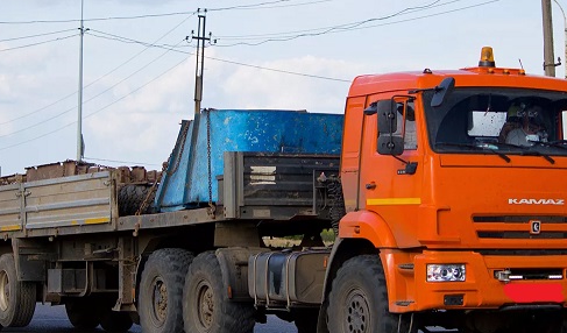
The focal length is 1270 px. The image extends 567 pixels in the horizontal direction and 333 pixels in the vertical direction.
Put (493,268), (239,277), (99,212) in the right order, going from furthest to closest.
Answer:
(99,212) → (239,277) → (493,268)

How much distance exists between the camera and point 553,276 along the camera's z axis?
36.5ft

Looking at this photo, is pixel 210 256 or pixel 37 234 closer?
pixel 210 256

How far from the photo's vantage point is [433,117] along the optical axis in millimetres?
11126

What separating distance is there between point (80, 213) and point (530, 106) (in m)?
7.44

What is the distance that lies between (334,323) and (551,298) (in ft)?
6.56

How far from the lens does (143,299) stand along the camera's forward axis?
15585 mm

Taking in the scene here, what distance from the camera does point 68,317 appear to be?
21922 millimetres

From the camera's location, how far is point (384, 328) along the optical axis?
36.2 ft

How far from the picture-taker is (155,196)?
1580cm

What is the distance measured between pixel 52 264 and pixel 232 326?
577 cm

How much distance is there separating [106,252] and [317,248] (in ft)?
16.3

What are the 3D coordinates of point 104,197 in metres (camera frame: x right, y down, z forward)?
(-2.31, 0.40, 16.41)

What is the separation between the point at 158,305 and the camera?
606 inches

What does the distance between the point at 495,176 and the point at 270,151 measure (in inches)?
150

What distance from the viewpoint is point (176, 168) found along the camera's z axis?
15.2m

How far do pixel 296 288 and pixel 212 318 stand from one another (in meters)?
1.73

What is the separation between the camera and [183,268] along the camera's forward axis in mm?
15022

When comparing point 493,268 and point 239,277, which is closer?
point 493,268

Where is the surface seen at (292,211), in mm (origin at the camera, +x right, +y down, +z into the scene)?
(101, 489, 13907)

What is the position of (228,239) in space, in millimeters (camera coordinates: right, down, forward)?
(-612, 813, 14249)

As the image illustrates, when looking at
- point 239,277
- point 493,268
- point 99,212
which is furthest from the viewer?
point 99,212
